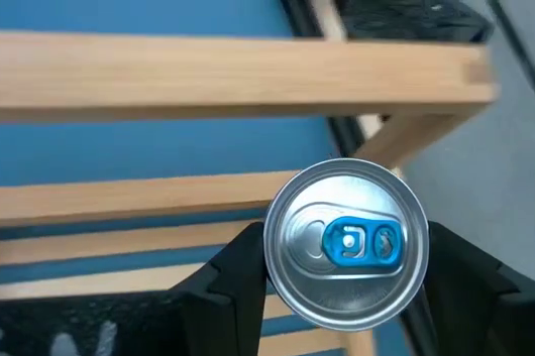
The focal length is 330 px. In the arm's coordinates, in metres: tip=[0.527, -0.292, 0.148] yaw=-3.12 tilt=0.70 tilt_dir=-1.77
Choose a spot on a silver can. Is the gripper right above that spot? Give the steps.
Silver can: at (345, 245)
Spot straight below the gripper: (344, 239)
Gap right in the picture ≈ -0.003 m
Gap up in the picture ≈ -0.004 m
Picture right, in the arm's axes = (cos(yaw), sin(yaw)) = (cos(-3.12), sin(-3.12)) = (-1.000, -0.022)
Picture up, in the arm's axes = (-sin(yaw), cos(yaw)) = (0.022, -1.000)
Move = gap right × picture right + gap up × picture up = -0.003 × (-1.000, -0.022) + (-0.004) × (0.022, -1.000) = (0.003, 0.004) m
Target = tip + move = (0.527, -0.292) + (0.003, 0.004) = (0.530, -0.288) m
Distance to move = √(0.003² + 0.004²) = 0.005 m
Lined up (within 0.02 m)? 0.005 < 0.02, so yes
